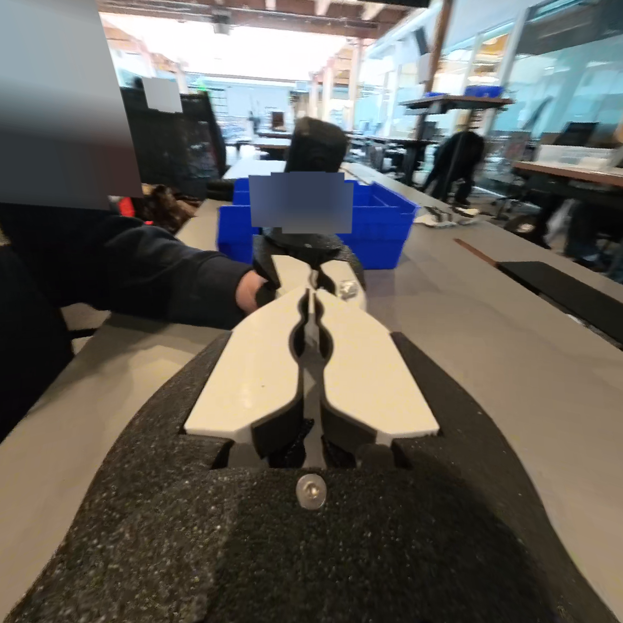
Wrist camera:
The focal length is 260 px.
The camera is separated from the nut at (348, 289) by 19.0 cm.
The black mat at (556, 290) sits 40.7 cm from the camera.
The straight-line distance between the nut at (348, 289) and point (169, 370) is 18.6 cm.
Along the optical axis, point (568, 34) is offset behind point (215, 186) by 277.8 cm.
